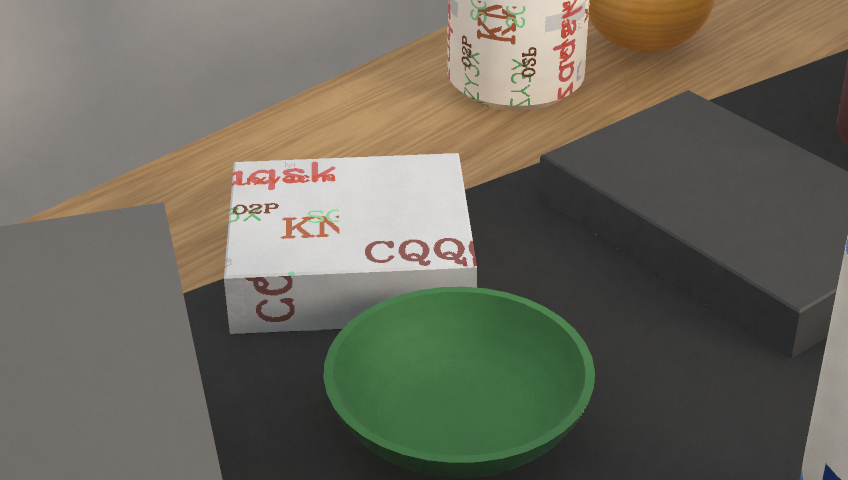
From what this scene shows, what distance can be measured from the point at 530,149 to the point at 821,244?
0.14 meters

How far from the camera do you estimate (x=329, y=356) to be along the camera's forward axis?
460 millimetres

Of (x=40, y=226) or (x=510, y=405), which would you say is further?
(x=510, y=405)

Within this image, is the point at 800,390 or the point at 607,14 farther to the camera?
the point at 607,14

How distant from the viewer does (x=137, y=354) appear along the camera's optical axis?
1.176 feet

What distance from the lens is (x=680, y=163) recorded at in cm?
56.0

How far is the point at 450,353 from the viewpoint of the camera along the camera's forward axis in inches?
19.21

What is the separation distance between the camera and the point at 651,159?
1.845 feet

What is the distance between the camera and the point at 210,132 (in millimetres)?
885

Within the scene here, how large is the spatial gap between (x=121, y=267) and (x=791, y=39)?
1.370ft

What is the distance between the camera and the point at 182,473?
32.3 cm

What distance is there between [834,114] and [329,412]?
0.953 ft

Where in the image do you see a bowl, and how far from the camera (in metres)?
(459,380), 0.480 metres

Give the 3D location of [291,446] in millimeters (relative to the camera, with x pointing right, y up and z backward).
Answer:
(-43, -67, -460)

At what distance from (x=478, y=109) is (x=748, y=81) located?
0.423 feet

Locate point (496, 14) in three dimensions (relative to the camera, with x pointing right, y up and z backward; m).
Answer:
(0.031, 0.097, -0.609)

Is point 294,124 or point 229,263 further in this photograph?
point 294,124

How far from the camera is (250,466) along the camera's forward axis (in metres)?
0.45
